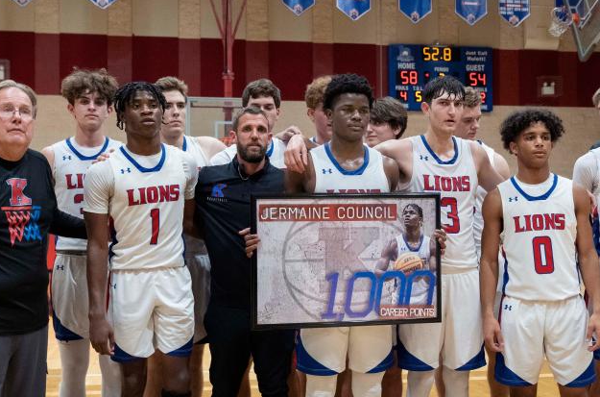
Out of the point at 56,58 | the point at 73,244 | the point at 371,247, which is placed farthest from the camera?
the point at 56,58

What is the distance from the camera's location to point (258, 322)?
3102 mm

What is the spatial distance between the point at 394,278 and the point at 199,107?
1064cm

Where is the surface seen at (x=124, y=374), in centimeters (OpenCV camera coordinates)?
(-92, 92, 350)

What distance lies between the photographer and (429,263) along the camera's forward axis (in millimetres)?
3213

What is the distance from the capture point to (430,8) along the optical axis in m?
14.1

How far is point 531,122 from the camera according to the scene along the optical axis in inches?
137

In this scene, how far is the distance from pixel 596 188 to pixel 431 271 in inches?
48.0

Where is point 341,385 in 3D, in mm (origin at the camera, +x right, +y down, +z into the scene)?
(280, 1268, 4473)

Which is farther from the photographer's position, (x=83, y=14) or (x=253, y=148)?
(x=83, y=14)

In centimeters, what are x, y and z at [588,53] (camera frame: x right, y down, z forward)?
(605, -303, 1406)

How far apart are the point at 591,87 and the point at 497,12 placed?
122 inches

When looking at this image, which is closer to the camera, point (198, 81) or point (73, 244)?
point (73, 244)

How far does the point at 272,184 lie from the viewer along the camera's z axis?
145 inches

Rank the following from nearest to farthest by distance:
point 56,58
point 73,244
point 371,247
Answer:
point 371,247 < point 73,244 < point 56,58

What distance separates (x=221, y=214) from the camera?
11.9 ft

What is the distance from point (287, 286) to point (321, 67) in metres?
13.5

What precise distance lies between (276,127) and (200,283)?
40.4ft

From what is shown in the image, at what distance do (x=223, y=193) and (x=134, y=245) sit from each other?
0.53 metres

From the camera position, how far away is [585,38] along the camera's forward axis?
14218 millimetres

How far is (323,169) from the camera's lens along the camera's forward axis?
3469 mm

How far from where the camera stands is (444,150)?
3772 millimetres

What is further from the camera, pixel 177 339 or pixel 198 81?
pixel 198 81
